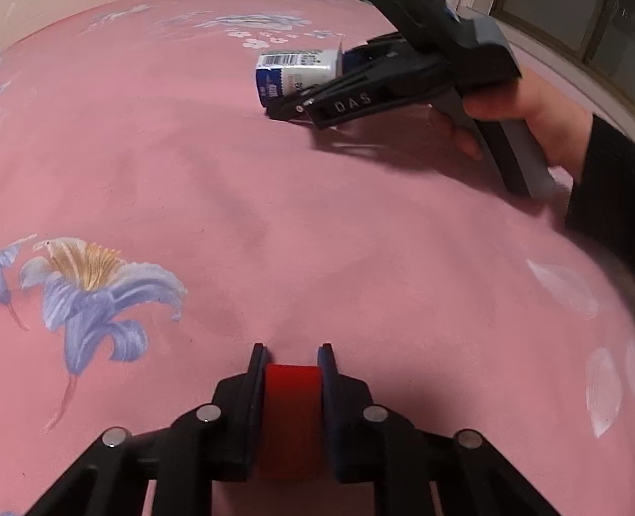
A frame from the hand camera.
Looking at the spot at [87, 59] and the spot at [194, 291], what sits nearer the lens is the spot at [194, 291].
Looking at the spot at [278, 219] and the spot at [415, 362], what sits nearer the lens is the spot at [415, 362].
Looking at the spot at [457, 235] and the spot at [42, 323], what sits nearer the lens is the spot at [42, 323].
